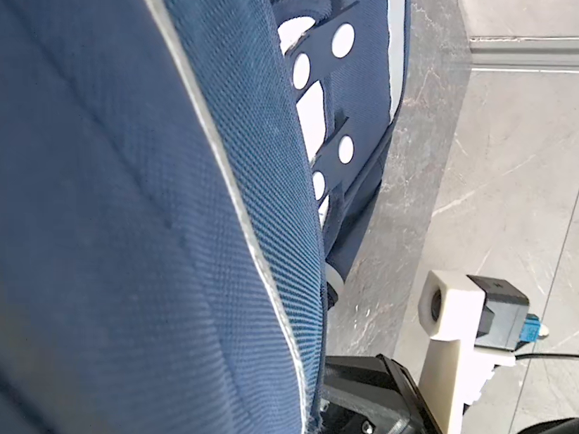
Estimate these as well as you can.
[request] Estimate how far from the lens pixel (x=523, y=251) is.
[reply] 766 millimetres.
[request] What's the as-the-crow-flies distance from pixel (x=490, y=221) to pixel (x=578, y=27)?
[reply] 265 millimetres.
[request] What's farther from the viewpoint: pixel (x=402, y=125) or pixel (x=494, y=181)?
[reply] Pixel (x=494, y=181).
[request] Less than 200 millimetres between the lens and pixel (x=369, y=247)? Write 1 for yes and 0 for no.
[reply] 0
[request] Does the gap between the lens and pixel (x=490, y=221) exceed 2000 millimetres? Write 1 for yes and 0 for no.
[reply] 0
[request] Pixel (x=578, y=27) — depth?
[reply] 728 millimetres.
[request] What's the as-the-crow-flies distance from pixel (x=494, y=181) to pixel (x=523, y=251)?
[reply] 111 millimetres.
